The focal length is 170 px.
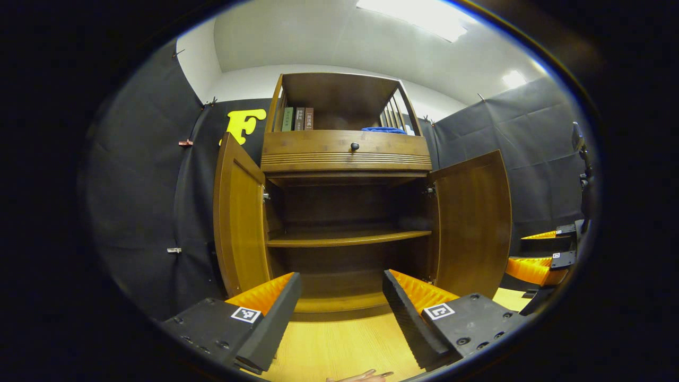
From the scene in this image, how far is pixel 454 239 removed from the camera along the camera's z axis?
406mm

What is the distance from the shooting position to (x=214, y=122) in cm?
84.7

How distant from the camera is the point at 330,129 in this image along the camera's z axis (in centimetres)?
93.0

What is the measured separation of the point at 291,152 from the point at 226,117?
87.8 centimetres

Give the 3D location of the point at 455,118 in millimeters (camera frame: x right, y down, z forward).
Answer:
(1033, -741, 1084)

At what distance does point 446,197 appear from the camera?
17.68 inches

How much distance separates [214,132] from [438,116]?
7.515 feet

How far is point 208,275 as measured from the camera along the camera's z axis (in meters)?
0.66

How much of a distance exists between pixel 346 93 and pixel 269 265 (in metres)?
0.96

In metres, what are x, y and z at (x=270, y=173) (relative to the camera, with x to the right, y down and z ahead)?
(-0.202, -0.068, 0.480)

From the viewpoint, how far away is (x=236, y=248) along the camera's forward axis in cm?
22.9

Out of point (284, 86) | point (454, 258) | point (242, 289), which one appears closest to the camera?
point (242, 289)

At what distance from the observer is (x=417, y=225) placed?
0.61m

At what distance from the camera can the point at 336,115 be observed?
958 millimetres

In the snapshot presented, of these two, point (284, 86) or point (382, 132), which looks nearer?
point (382, 132)

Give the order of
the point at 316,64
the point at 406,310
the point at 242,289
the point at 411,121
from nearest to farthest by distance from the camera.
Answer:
the point at 406,310 < the point at 242,289 < the point at 411,121 < the point at 316,64

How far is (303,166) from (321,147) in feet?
0.30

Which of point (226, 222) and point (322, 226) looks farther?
point (322, 226)

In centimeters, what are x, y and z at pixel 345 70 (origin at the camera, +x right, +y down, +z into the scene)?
(8.4, -165.3, 152.3)

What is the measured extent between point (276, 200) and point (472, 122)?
4.960 ft

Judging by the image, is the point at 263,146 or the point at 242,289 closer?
the point at 242,289

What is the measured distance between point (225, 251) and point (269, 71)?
77.24 inches

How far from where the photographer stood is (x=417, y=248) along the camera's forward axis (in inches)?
24.03
